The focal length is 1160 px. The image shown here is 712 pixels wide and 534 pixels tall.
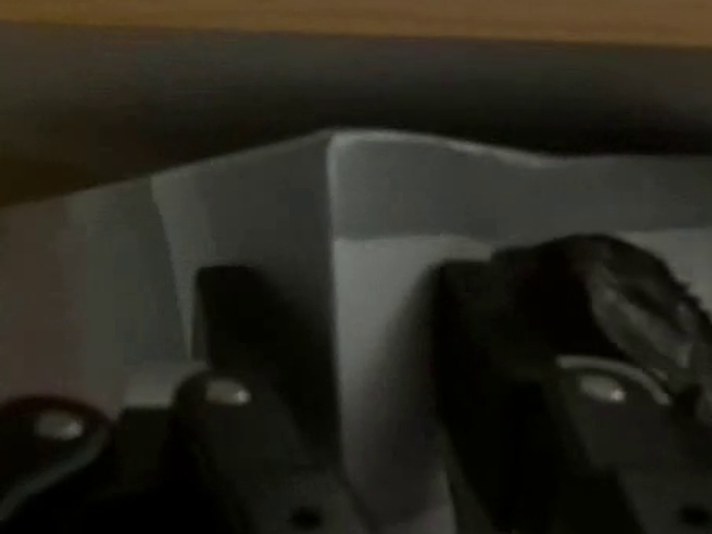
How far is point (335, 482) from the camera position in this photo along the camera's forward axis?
10.5cm

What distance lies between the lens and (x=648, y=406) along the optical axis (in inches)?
5.28

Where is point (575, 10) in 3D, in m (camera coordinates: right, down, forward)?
(0.032, -0.039, 0.183)

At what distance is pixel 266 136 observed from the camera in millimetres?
246

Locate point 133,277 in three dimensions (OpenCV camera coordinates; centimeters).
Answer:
(-3.8, 0.2, 19.3)

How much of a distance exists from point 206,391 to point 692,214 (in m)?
0.11

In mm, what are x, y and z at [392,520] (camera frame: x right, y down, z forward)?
(4, 35, 165)

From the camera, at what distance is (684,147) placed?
0.744 ft

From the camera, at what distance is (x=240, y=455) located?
0.11 meters

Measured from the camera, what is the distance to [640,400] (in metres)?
0.14

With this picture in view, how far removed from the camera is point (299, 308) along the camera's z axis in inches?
6.44

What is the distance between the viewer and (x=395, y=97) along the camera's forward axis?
0.21 metres

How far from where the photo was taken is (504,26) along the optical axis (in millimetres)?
183

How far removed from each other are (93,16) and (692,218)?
10.7 cm
